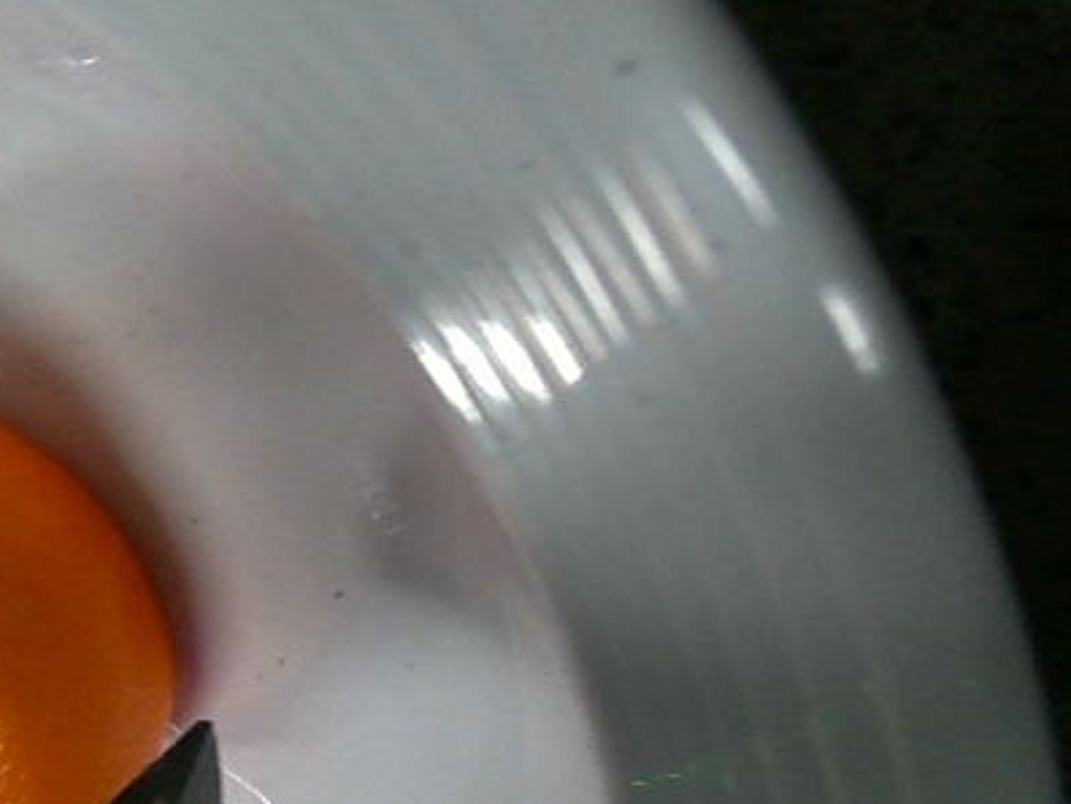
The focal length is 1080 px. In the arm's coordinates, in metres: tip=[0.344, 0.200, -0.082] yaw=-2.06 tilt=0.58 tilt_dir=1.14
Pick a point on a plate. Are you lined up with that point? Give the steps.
Plate: at (347, 193)
Spot straight below the gripper: (576, 682)
Error right in the picture ≈ -0.005 m
Error up in the picture ≈ 0.054 m
Picture right, in the arm's axes = (cos(yaw), sin(yaw)) = (cos(-2.06), sin(-2.06)) = (-0.470, -0.883)
Picture up, in the arm's axes = (-sin(yaw), cos(yaw)) = (0.883, -0.470)
Move = error right · picture right + error up · picture up = -0.005 · (-0.470, -0.883) + 0.054 · (0.883, -0.470) = (0.050, -0.021) m
Target = tip + move = (0.344, 0.200) + (0.050, -0.021) = (0.394, 0.179) m
Distance to move = √(0.050² + (-0.021)²) = 0.054 m
Lined up (within 0.02 m)? 0.054 ≥ 0.02, so no
